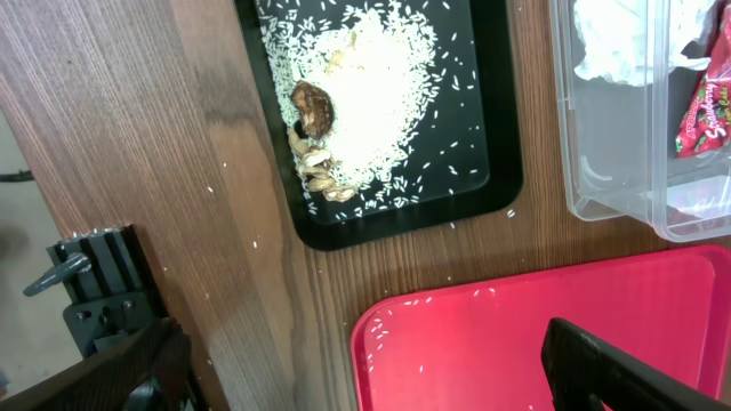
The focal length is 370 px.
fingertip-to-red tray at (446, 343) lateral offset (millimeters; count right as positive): 82
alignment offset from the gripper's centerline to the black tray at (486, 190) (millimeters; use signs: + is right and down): [110, 64]
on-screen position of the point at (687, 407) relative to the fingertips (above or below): below
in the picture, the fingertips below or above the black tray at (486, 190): below
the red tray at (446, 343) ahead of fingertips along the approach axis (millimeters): 209
